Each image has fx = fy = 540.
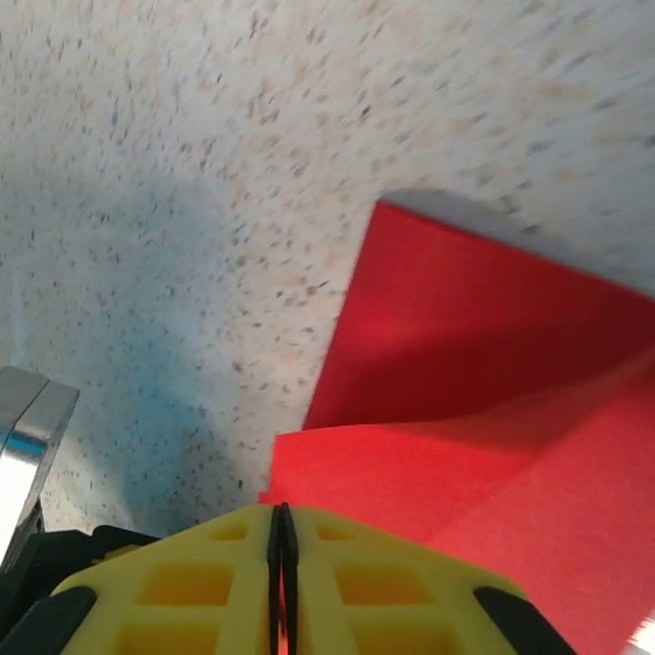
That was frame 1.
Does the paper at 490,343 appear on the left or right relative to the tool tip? right
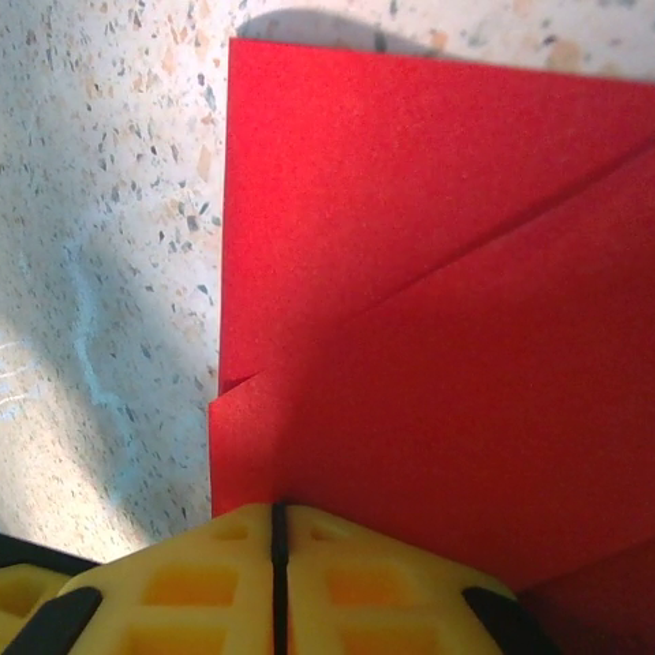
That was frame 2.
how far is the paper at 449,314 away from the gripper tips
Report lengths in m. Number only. 0.055
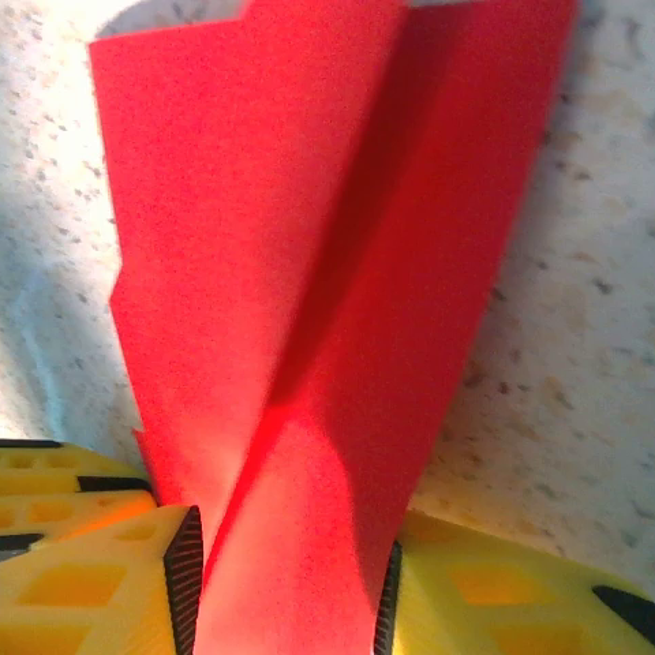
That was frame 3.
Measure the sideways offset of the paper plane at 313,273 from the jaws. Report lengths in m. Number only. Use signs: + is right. 0.005
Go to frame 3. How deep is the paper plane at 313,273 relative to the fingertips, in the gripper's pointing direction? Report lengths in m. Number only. 0.011
